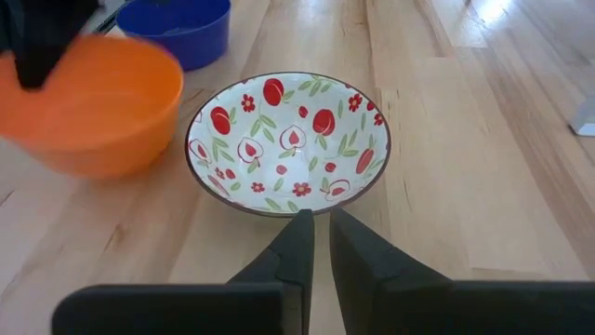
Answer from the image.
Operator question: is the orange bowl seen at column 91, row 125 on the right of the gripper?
No

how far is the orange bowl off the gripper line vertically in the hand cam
3 mm up

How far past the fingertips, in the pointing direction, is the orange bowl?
149 mm

